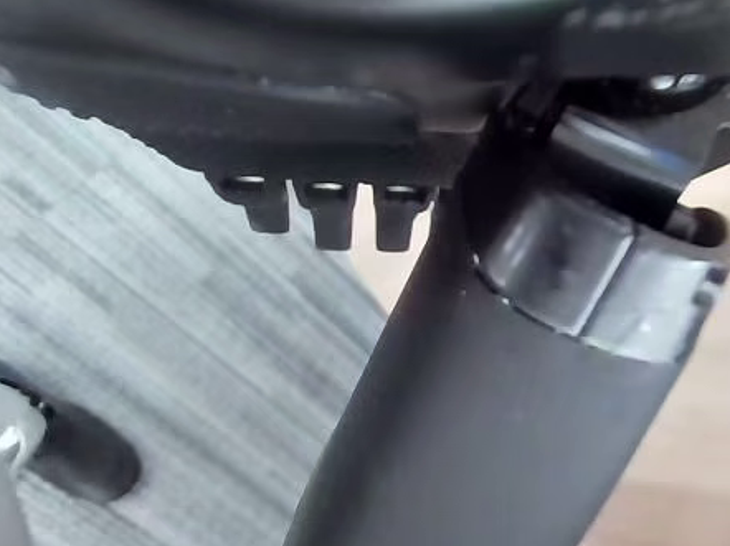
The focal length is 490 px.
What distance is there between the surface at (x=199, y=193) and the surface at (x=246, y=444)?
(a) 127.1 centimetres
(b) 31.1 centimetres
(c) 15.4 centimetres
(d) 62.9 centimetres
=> b
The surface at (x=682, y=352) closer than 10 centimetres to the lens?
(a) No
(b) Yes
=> b
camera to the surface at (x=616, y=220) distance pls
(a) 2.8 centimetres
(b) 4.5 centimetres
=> b
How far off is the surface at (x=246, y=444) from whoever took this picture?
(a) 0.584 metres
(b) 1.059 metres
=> a
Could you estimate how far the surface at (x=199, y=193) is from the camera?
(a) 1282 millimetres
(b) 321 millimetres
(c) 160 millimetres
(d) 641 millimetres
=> d
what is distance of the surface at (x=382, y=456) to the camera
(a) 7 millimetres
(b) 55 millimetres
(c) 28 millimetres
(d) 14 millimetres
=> b
